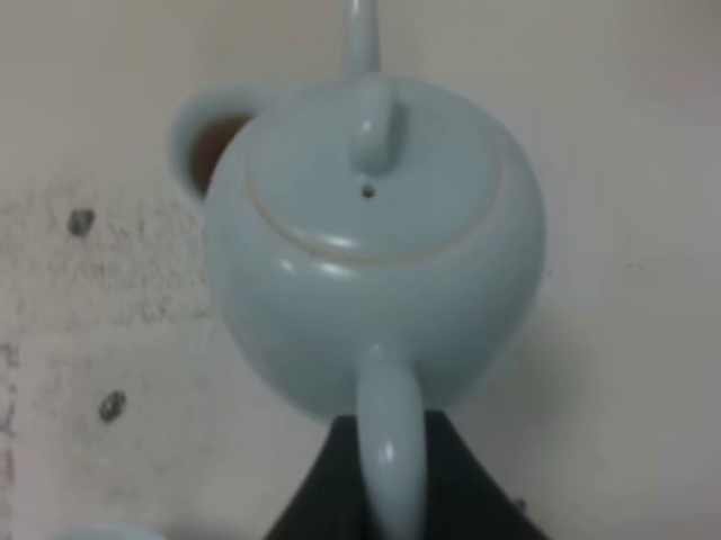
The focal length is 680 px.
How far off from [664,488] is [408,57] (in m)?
0.22

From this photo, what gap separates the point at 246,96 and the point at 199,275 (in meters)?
0.07

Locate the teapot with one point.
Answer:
(372, 242)

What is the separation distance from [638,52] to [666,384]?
0.581ft

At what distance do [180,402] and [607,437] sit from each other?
0.569 feet

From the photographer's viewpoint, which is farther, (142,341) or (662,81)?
(662,81)

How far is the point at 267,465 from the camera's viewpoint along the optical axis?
25.0 centimetres

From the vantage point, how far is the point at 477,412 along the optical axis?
0.904 feet

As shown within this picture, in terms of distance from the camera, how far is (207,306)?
264 millimetres

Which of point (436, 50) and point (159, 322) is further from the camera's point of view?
point (436, 50)

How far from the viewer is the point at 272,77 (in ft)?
1.00

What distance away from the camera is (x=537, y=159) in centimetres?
32.5

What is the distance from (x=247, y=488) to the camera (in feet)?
0.81

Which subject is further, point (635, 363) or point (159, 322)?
point (635, 363)

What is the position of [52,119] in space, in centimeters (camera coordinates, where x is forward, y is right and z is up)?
(27.4, -12.3, 6.1)

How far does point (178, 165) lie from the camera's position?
9.24 inches

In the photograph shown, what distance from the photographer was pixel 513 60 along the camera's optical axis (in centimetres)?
34.2

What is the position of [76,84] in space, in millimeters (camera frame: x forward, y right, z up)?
(281, -116, 77)
